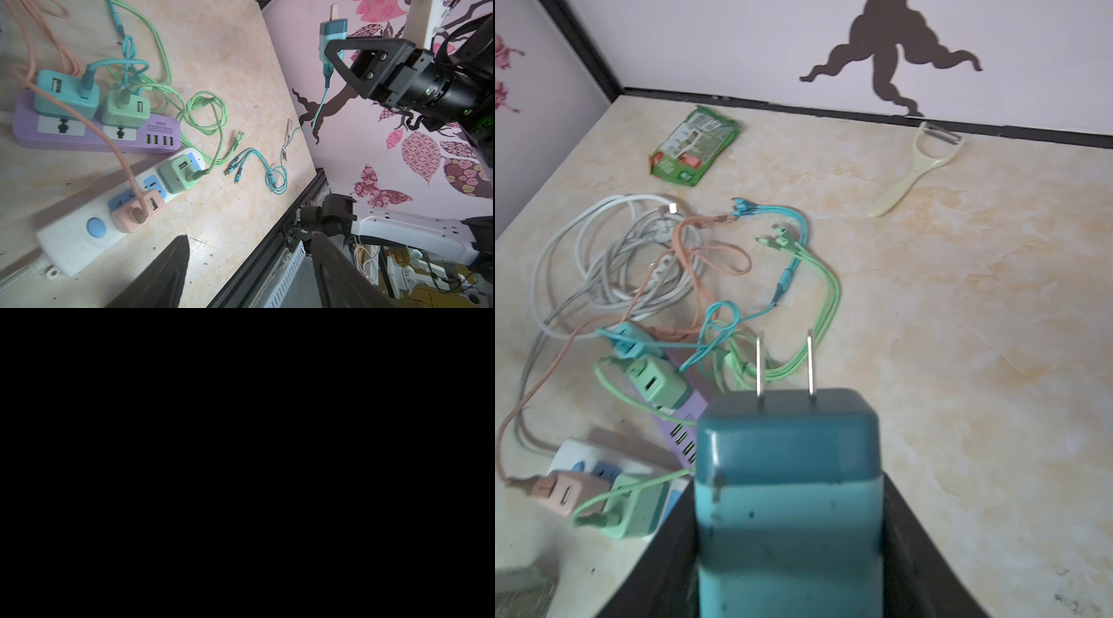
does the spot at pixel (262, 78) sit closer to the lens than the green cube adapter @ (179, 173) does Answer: no
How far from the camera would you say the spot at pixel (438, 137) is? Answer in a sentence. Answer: I'd estimate 528 millimetres.
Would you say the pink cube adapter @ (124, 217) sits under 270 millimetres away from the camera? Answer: yes
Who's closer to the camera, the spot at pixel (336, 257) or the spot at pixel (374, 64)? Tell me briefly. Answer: Closer: the spot at pixel (336, 257)
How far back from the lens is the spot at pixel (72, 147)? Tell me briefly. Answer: Around 195 millimetres.
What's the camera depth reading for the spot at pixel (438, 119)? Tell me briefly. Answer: About 242 millimetres from the camera.
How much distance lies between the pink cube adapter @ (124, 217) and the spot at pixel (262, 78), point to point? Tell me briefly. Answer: Around 518 millimetres, point to point.
